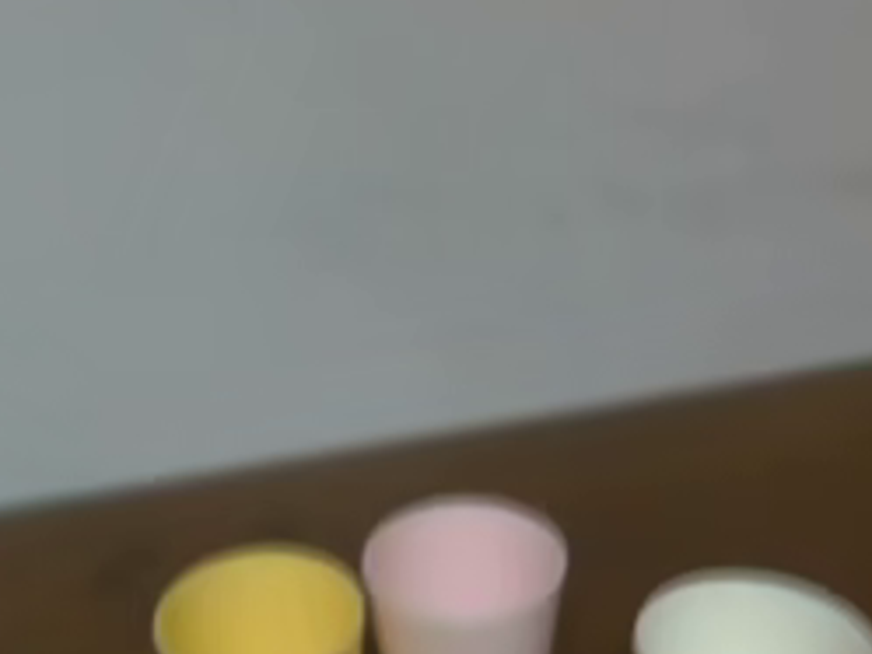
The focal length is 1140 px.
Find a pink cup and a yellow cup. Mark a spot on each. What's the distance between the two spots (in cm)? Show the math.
Pink cup: at (467, 557), depth: about 45.6 cm
Yellow cup: at (257, 627), depth: about 44.4 cm
Difference across the image: about 8.7 cm
Depth difference = 45.6 - 44.4 = 1.2 cm
Total distance = sqrt(difference across the image^2 + depth difference^2) = sqrt(8.7^2 + 1.2^2) = 8.8 cm
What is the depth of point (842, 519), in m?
0.575
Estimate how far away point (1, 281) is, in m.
0.590
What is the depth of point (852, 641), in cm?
37.3
